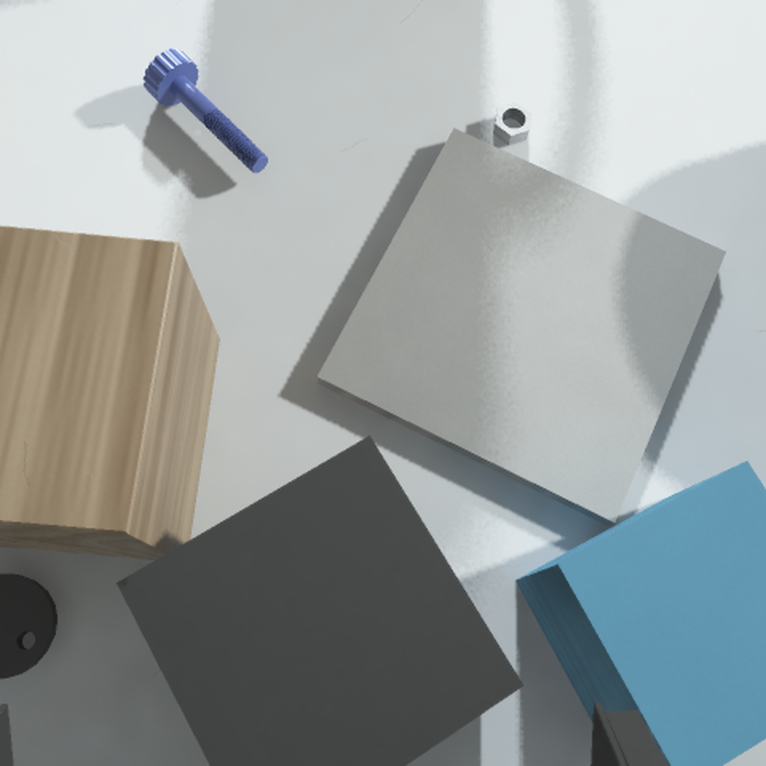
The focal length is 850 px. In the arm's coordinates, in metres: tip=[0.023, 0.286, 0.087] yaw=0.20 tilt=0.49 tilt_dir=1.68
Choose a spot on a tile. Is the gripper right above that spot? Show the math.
Tile: at (525, 324)
Spot straight below the gripper: (318, 715)
Offset right in the picture ≈ 0.050 m
Offset up in the picture ≈ 0.089 m
Picture right, in the arm's axes = (cos(yaw), sin(yaw)) = (cos(0.20), sin(0.20)) = (0.980, 0.199)
Picture up, in the arm's axes = (-sin(yaw), cos(yaw)) = (-0.199, 0.980)
Move = offset right · picture right + offset up · picture up = 0.050 · (0.980, 0.199) + 0.089 · (-0.199, 0.980) = (0.031, 0.097) m
New position = tip + move = (0.023, 0.286) + (0.031, 0.097) = (0.054, 0.383) m
Length of the move = √(0.031² + 0.097²) = 0.102 m
Lined up (within 0.02 m)? 0.102 ≥ 0.02, so no
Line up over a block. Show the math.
Block: at (319, 626)
Spot straight below the gripper: (318, 715)
Offset right in the picture ≈ 0.000 m
Offset up in the picture ≈ 0.014 m
Picture right, in the arm's axes = (cos(yaw), sin(yaw)) = (cos(0.20), sin(0.20)) = (0.980, 0.199)
Picture up, in the arm's axes = (-sin(yaw), cos(yaw)) = (-0.199, 0.980)
Move = offset right · picture right + offset up · picture up = 0.000 · (0.980, 0.199) + 0.014 · (-0.199, 0.980) = (-0.003, 0.014) m
New position = tip + move = (0.023, 0.286) + (-0.003, 0.014) = (0.020, 0.300) m
Length of the move = √((-0.003)² + 0.014²) = 0.014 m
Lined up already (within 0.02 m)? 0.014 < 0.02, so yes
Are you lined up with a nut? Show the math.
Nut: at (513, 114)
Spot straight below the gripper: (318, 715)
Offset right in the picture ≈ 0.049 m
Offset up in the picture ≈ 0.153 m
Picture right, in the arm's axes = (cos(yaw), sin(yaw)) = (cos(0.20), sin(0.20)) = (0.980, 0.199)
Picture up, in the arm's axes = (-sin(yaw), cos(yaw)) = (-0.199, 0.980)
Move = offset right · picture right + offset up · picture up = 0.049 · (0.980, 0.199) + 0.153 · (-0.199, 0.980) = (0.018, 0.160) m
New position = tip + move = (0.023, 0.286) + (0.018, 0.160) = (0.041, 0.446) m
Length of the move = √(0.018² + 0.160²) = 0.161 m
Lined up (within 0.02 m)? 0.161 ≥ 0.02, so no
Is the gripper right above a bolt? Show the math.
Bolt: at (179, 86)
Spot straight below the gripper: (318, 715)
Offset right in the picture ≈ -0.041 m
Offset up in the picture ≈ 0.154 m
Picture right, in the arm's axes = (cos(yaw), sin(yaw)) = (cos(0.20), sin(0.20)) = (0.980, 0.199)
Picture up, in the arm's axes = (-sin(yaw), cos(yaw)) = (-0.199, 0.980)
Move = offset right · picture right + offset up · picture up = -0.041 · (0.980, 0.199) + 0.154 · (-0.199, 0.980) = (-0.071, 0.143) m
New position = tip + move = (0.023, 0.286) + (-0.071, 0.143) = (-0.048, 0.429) m
Length of the move = √((-0.071)² + 0.143²) = 0.160 m
Lined up (within 0.02 m)? 0.160 ≥ 0.02, so no
